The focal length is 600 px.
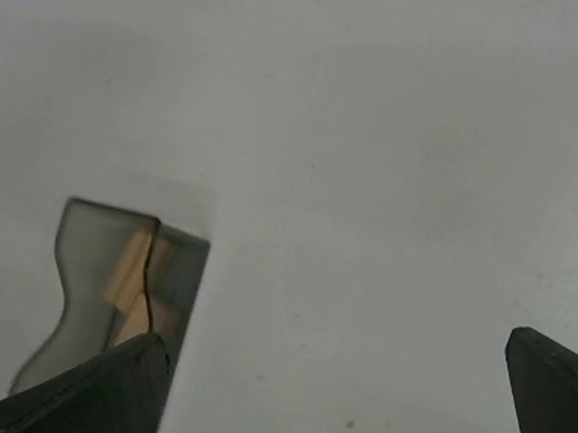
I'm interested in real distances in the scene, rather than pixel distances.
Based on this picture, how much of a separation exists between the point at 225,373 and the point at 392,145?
0.623ft

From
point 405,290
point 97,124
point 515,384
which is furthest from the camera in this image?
point 97,124

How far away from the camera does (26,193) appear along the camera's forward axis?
1.724 feet

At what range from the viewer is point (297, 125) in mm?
424

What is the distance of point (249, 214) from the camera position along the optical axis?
42.5cm

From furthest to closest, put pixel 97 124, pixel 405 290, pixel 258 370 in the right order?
pixel 97 124
pixel 258 370
pixel 405 290

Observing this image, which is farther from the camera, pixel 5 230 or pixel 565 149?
pixel 5 230

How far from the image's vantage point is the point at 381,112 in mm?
398

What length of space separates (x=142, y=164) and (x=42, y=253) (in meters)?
0.11

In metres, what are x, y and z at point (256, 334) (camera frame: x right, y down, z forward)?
(-0.021, 0.080, 0.400)

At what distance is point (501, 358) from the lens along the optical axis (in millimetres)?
327

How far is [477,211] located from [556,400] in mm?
259

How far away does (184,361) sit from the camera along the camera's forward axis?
0.42 metres

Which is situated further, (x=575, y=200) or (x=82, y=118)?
(x=82, y=118)

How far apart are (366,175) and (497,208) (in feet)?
0.29

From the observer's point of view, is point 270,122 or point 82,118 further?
point 82,118

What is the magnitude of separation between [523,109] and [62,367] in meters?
0.38

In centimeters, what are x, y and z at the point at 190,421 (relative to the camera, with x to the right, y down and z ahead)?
(-6.7, 14.1, 40.7)

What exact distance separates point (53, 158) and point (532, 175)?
38.2 centimetres

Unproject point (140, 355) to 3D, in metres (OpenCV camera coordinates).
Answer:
(-0.033, 0.031, 0.135)

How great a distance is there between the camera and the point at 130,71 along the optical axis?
19.91 inches

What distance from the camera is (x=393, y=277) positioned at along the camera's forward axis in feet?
1.21

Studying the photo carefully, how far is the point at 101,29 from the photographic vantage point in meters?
0.53
